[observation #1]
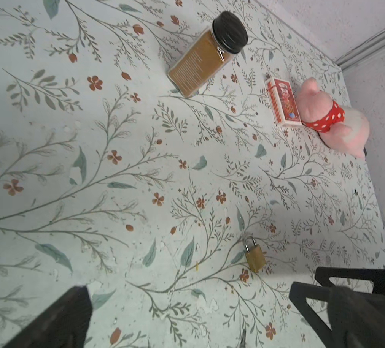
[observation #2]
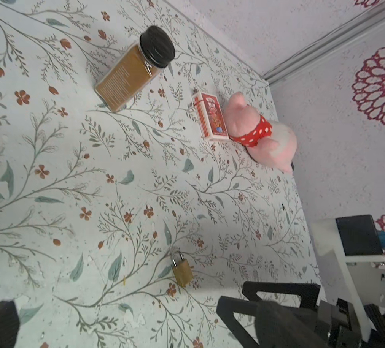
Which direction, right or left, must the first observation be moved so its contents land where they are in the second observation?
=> left
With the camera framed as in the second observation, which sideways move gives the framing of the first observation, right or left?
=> left
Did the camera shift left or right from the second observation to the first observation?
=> left
